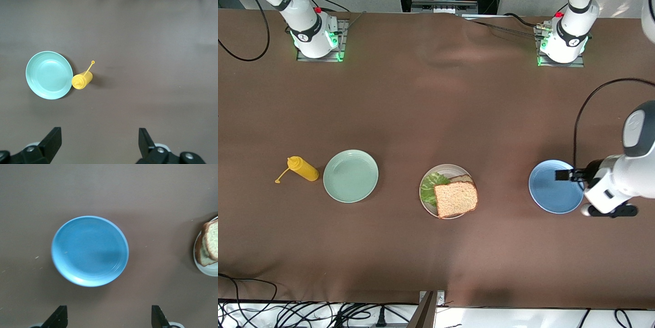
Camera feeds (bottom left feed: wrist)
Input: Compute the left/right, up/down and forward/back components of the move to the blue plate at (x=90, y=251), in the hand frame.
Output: Left: 69 mm, up: 51 mm, forward: 234 mm
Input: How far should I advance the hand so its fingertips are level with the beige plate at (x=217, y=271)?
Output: ~282 mm
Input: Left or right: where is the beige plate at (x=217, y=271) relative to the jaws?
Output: Right
